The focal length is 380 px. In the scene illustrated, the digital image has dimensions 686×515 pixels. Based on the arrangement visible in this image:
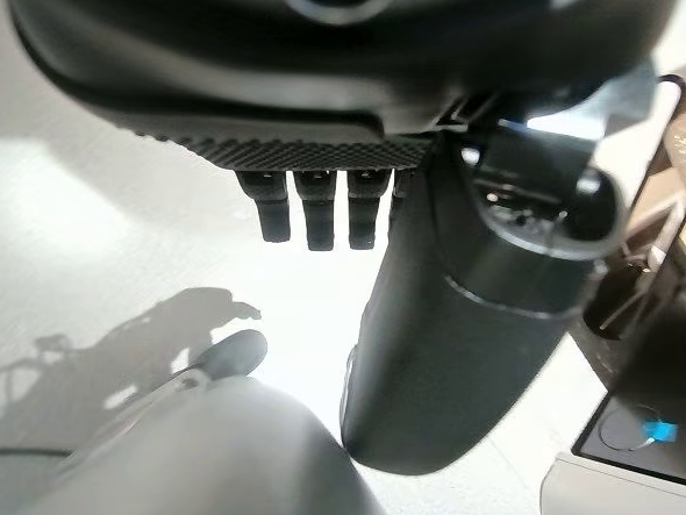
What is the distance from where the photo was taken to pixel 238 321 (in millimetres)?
610

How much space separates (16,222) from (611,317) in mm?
1120

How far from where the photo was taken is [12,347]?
1.714 ft

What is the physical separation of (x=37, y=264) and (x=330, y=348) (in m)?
0.449

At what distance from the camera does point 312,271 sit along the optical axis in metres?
0.665

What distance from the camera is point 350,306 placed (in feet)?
2.200

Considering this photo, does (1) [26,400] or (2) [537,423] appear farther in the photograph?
(2) [537,423]

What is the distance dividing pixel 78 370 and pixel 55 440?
0.306 ft

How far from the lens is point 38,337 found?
1.745ft

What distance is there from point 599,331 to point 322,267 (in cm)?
65.9

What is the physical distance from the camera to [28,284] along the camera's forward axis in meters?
0.537

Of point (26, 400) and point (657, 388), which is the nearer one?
point (26, 400)

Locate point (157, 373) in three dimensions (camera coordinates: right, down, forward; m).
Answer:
(-0.274, 0.172, 0.565)

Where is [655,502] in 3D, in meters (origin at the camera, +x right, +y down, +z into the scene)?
(0.471, 0.370, 0.562)

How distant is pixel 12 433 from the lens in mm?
509

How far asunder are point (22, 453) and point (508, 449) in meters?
0.764

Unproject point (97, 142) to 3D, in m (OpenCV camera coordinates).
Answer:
(-0.391, -0.183, 0.609)

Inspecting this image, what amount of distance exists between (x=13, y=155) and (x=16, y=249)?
0.483ft

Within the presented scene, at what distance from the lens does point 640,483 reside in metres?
0.600

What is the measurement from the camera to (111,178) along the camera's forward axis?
602 mm
